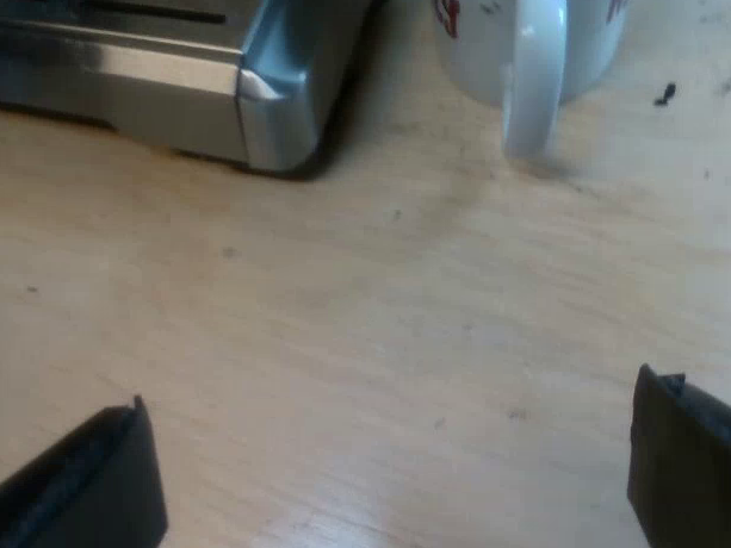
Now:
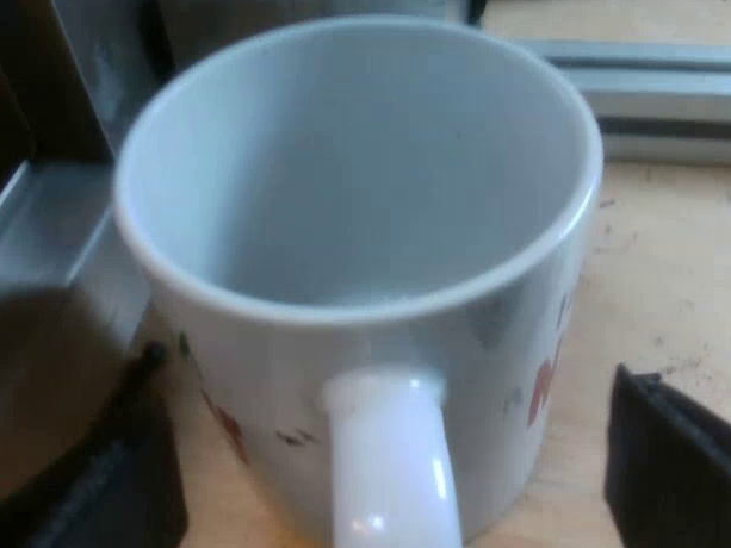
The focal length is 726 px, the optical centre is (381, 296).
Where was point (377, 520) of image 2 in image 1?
[531, 27]
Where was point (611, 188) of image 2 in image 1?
out of view
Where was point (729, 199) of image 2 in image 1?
out of view
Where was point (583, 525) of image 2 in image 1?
[626, 104]
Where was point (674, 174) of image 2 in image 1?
out of view
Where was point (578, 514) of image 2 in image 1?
[625, 99]
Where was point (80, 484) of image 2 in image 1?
on the gripper
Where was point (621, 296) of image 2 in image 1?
out of view
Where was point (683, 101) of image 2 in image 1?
out of view
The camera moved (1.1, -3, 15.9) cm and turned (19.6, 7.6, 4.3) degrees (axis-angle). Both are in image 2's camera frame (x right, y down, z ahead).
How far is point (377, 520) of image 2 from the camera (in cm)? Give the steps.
Match in image 1: (531, 27)
Lens distortion: small
Without the rotation = (531, 27) rotated by (-19.6, -7.6, -4.3) degrees = (416, 283)
Disparity in y = 283 - 520 = -237 px
Pixels from centre = 283 - 296 = -13 px
Depth = (focal length × move down - pixels from centre × move ahead) / disparity = (726 × (-3) - (-13) × 15.9) / (-237) = (-2178 - (-206.7)) / (-237) = -1971.3 / (-237) = 8.3 cm
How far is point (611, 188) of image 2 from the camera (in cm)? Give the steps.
Match in image 1: out of view, so can't triangulate
Depth ≈ 24.7 cm
